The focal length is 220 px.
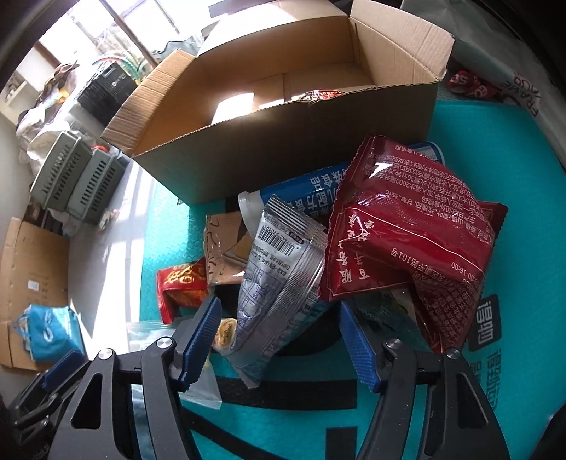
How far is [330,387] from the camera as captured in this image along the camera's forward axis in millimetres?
124

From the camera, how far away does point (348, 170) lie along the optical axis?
9.6 cm

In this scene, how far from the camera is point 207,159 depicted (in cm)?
14.4

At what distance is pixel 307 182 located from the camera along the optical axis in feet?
0.400

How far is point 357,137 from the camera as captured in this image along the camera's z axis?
12.5 centimetres

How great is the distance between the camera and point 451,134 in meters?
0.153

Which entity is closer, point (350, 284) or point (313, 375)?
point (350, 284)

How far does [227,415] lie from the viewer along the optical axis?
5.24 inches

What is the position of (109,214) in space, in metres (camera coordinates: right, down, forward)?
(-1.009, -0.161, 1.002)

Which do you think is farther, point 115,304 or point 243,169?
point 115,304

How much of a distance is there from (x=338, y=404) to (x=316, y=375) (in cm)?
2.8

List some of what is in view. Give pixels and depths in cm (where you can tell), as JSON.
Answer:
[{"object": "blue tube", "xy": [311, 188], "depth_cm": 12.1}, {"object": "white bag", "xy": [513, 88]}, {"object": "dark red packet", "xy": [406, 227], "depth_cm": 8.0}, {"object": "open cardboard box", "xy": [283, 141], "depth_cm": 13.0}]

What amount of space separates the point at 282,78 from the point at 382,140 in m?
0.249

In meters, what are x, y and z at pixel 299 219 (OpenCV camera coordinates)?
(0.010, -0.011, 0.105)

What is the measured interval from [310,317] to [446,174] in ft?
0.324

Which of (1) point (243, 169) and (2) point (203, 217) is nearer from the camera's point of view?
(1) point (243, 169)

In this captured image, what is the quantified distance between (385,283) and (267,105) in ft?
0.819

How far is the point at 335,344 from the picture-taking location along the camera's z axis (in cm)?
13.4
